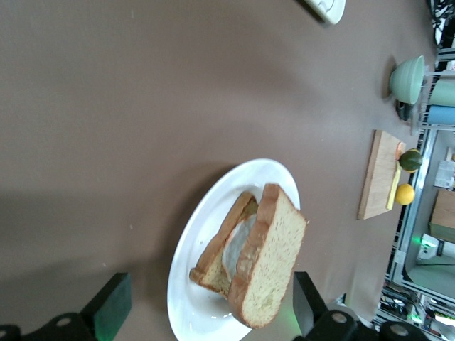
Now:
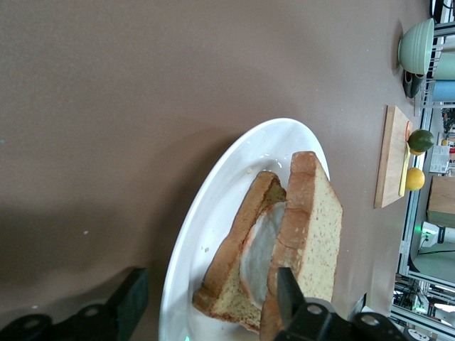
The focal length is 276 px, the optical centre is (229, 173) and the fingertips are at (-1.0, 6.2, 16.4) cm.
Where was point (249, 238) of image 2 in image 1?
[230, 237]
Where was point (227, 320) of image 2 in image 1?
[211, 289]
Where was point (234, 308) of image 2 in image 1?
[216, 282]
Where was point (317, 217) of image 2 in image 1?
[276, 227]
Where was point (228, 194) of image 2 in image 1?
[218, 207]
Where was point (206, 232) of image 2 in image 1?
[202, 231]
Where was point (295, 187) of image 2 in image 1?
[263, 207]
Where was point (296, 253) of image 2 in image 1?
[255, 250]
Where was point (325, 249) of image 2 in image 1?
[282, 249]
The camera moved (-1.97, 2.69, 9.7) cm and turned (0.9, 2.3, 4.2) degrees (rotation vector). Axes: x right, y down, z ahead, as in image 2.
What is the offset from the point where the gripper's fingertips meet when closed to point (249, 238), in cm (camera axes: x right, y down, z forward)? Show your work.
Same point in image 1: (230, 237)
Lens distortion: small
With the camera's turn undone = (230, 237) rotated by (-0.9, -2.3, -4.2) degrees = (224, 242)
Shift in x = 224 − 249 = -25 px
Pixels from centre = 224 − 229 = -5 px
Depth = (focal length × move right − pixels from centre × move ahead) / shift = (276 × (-1.97) − (-5) × 9.7) / (-25) = (-543.72 − (-48.5)) / (-25) = -495.22 / (-25) = 19.8 cm
Right of the camera = (x − centre x) × depth / focal length = (249 − 229) × 19.8 / 276 = 1.4 cm
Down from the camera = (y − centre y) × depth / focal length = (238 − 173) × 19.8 / 276 = 4.7 cm
From the fingertips = (right, down, depth) − fingertips = (1.4, 4.7, 19.8) − (-1.0, 6.2, 16.4) = (2.4, -1.5, 3.4) cm
Is that point where the fingertips would close? no
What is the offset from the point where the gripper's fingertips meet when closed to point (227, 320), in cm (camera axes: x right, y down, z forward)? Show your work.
Same point in image 1: (211, 289)
Lens distortion: small
With the camera's turn undone = (211, 289) rotated by (-0.9, -2.3, -4.2) degrees = (208, 296)
Shift in y = 296 − 320 = -24 px
Pixels from centre = 296 − 173 = 123 px
Depth = (focal length × move down − pixels from centre × move ahead) / shift = (276 × 2.69 − 123 × 9.7) / (-24) = (742.44 − 1193.1) / (-24) = -450.66 / (-24) = 18.8 cm
Right of the camera = (x − centre x) × depth / focal length = (227 − 229) × 18.8 / 276 = -0.1 cm
Down from the camera = (y − centre y) × depth / focal length = (320 − 173) × 18.8 / 276 = 10.0 cm
From the fingertips = (right, down, depth) − fingertips = (-0.1, 10.0, 18.8) − (-1.0, 6.2, 16.4) = (0.9, 3.8, 2.4) cm
Is that point where the fingertips would close? no
